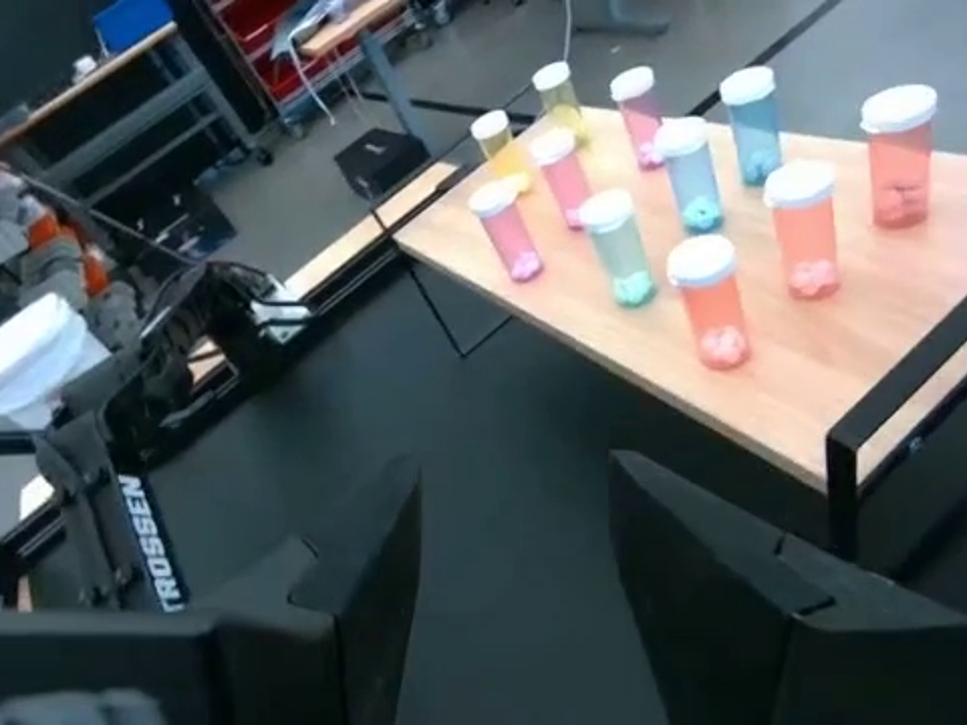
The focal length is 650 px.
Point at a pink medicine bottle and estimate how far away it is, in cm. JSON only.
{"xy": [700, 260], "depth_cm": 26.8}
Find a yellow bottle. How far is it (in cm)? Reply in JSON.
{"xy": [490, 129], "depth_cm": 46.5}
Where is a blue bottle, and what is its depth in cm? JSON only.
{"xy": [750, 87], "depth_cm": 34.4}
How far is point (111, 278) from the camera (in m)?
3.197
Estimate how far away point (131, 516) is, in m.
0.370
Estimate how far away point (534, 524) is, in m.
0.468
